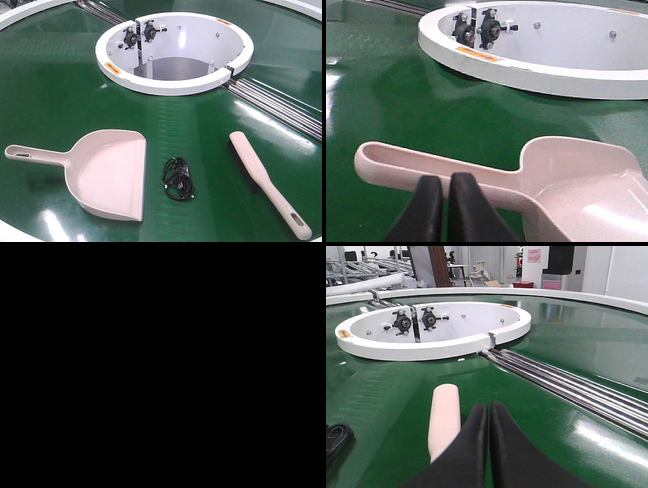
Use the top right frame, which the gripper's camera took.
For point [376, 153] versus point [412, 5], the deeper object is point [412, 5].
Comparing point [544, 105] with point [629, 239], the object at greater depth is point [544, 105].
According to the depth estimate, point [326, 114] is 0.52 m from the camera.
